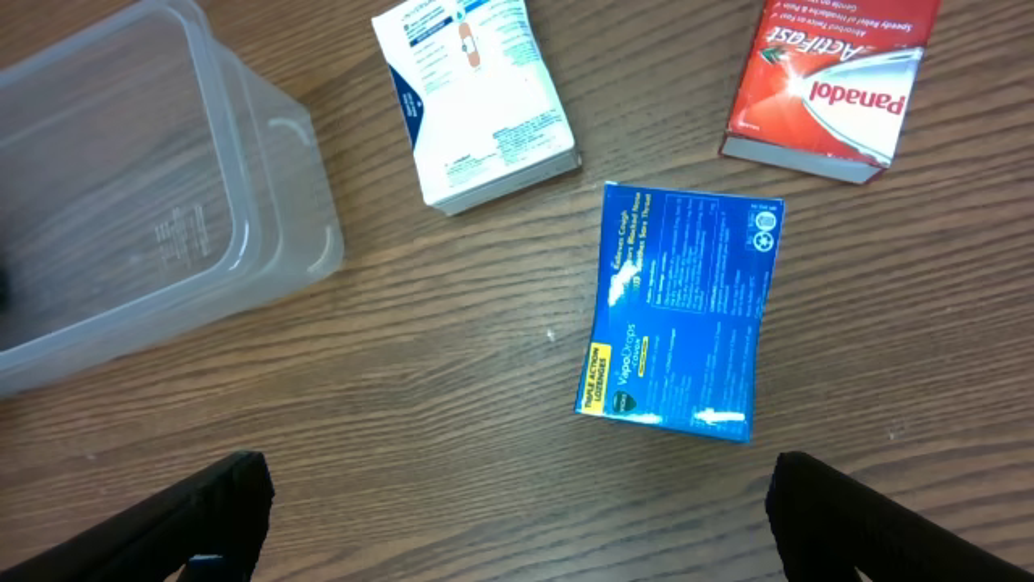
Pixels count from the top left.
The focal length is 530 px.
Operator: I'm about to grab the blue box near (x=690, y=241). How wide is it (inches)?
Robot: 2.8 inches.
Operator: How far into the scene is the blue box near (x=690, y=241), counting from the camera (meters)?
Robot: 0.239 meters.
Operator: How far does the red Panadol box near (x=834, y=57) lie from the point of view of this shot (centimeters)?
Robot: 23.1 centimeters.
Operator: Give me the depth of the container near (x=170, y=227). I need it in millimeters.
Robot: 341 millimeters.
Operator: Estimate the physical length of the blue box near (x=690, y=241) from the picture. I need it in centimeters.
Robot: 10.8 centimeters.
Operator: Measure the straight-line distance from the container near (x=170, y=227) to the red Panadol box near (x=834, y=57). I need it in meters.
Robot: 0.389 meters.
